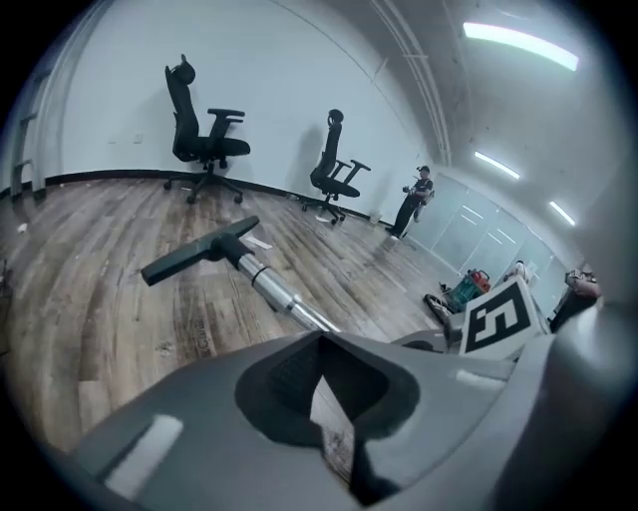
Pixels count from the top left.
[request] I'd like the distance from the camera to the spot at pixel (286, 240). Measure in m.
[reply] 0.962 metres
[request] Does the photo show a person? Yes or no?
[reply] yes
[request] depth from camera for the spot at pixel (330, 266)
Measure in m.
[reply] 0.905 metres
